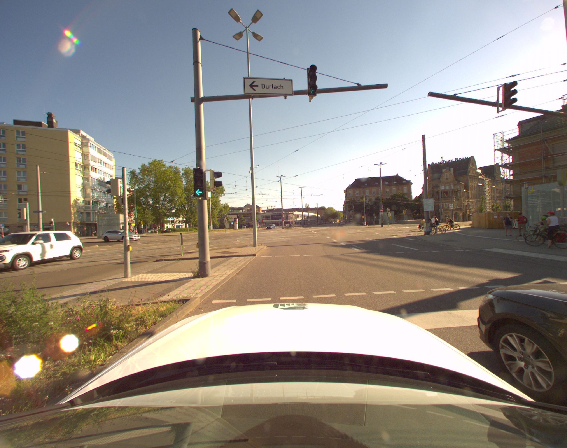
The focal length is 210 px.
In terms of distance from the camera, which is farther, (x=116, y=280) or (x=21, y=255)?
(x=21, y=255)

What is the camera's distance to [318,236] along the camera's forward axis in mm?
23514

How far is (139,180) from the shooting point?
58.1 m

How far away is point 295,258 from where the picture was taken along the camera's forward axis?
375 inches

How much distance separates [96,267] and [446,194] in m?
98.4

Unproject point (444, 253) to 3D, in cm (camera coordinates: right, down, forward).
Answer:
(775, 149, 1049)

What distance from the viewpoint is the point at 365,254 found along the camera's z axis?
10.6 metres

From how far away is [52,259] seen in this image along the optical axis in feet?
33.1

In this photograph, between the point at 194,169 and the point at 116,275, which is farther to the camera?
the point at 116,275

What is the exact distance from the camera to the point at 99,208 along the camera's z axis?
53.8 metres

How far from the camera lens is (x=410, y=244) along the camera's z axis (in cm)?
1468

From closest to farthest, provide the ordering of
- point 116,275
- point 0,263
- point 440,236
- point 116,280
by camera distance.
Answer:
point 116,280, point 116,275, point 0,263, point 440,236

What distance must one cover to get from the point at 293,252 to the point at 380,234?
661 inches

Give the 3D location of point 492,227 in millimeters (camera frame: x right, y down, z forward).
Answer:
(24777, 564, 25669)

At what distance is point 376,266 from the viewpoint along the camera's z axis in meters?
7.60

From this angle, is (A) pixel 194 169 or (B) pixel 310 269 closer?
(A) pixel 194 169

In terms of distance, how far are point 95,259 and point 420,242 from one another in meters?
20.5

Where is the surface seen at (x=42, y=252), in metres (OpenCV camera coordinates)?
(-11.04, 1.31, 9.55)

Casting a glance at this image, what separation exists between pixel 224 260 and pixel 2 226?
54215 millimetres

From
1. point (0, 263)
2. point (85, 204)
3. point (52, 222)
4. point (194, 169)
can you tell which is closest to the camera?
point (194, 169)

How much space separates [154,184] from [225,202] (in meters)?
28.0

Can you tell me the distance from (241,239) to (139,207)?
43.8 metres

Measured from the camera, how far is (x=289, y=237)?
75.0 feet
